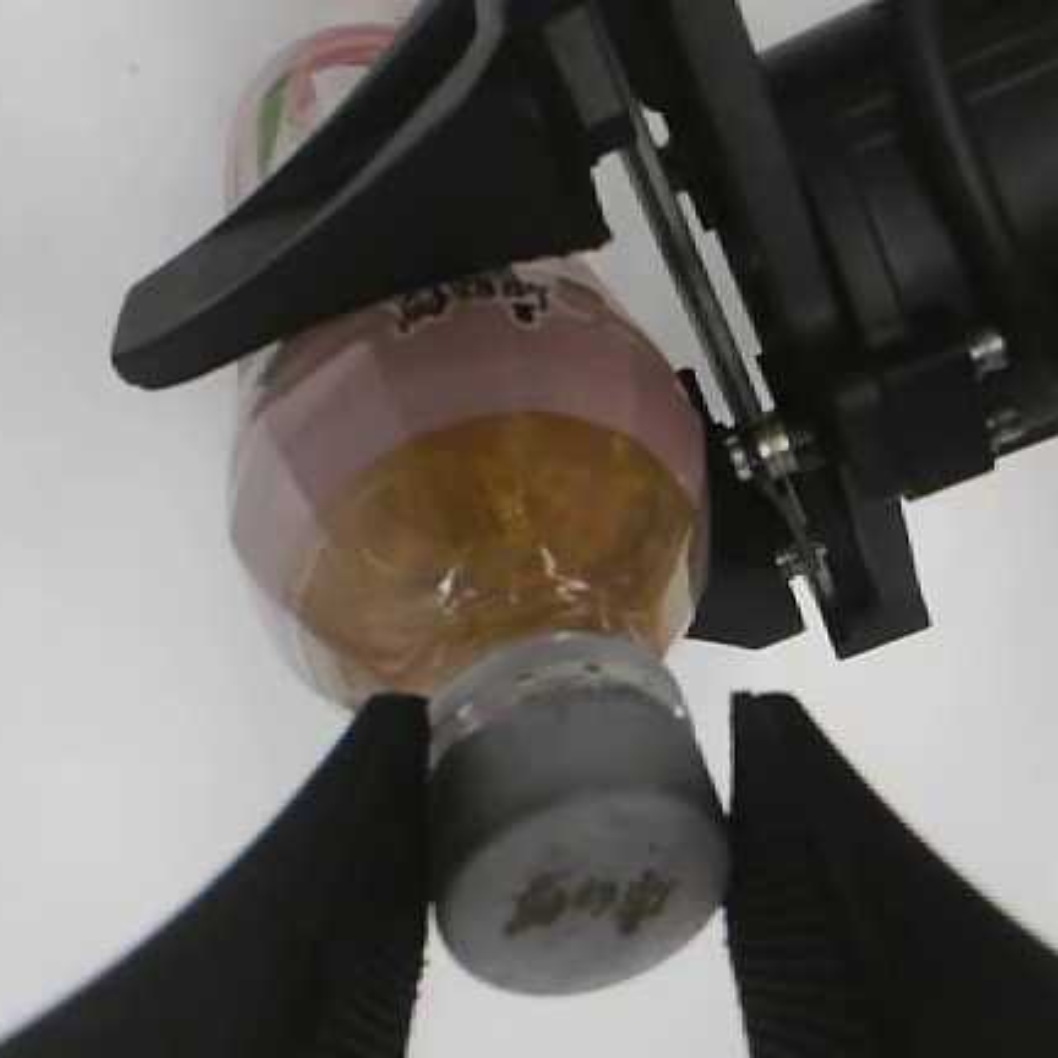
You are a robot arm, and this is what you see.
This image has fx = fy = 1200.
Width across the white cap at 571,853, please.
A) 2.7 cm B) 1.3 cm
Answer: A
What's the distance to the white cap at 571,853 from the camera position?
A) 22.4 cm B) 11.0 cm C) 93.9 cm D) 45.9 cm
Answer: B
